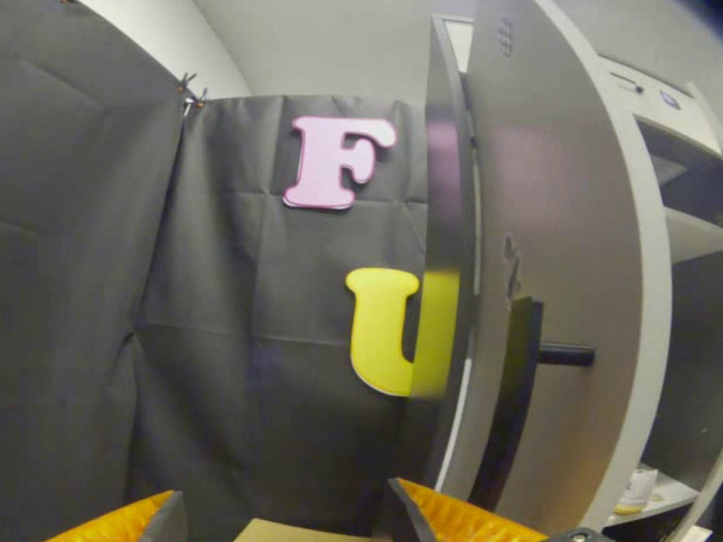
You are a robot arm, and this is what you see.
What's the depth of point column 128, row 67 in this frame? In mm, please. 794
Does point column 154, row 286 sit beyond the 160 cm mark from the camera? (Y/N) N
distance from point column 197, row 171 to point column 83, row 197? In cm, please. 40.8
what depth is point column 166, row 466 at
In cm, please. 77.8
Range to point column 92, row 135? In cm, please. 69.7
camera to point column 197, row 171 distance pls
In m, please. 1.040
